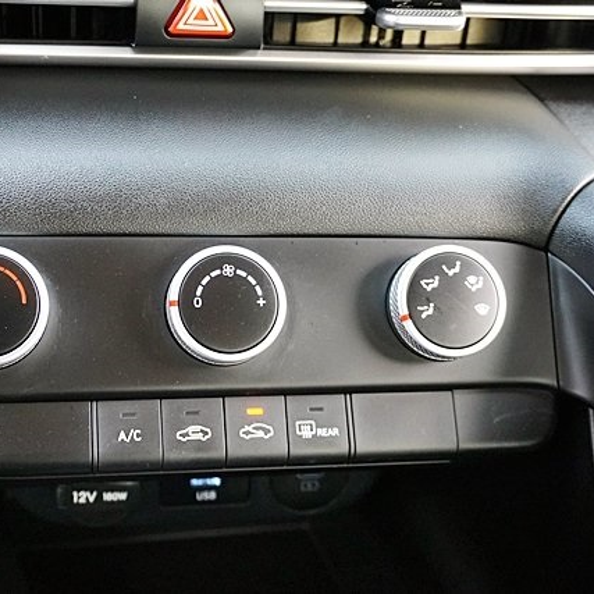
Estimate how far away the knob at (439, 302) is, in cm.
39.1
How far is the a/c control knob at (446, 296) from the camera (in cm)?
39.1
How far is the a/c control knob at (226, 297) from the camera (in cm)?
37.7
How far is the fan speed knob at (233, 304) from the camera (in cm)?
37.7
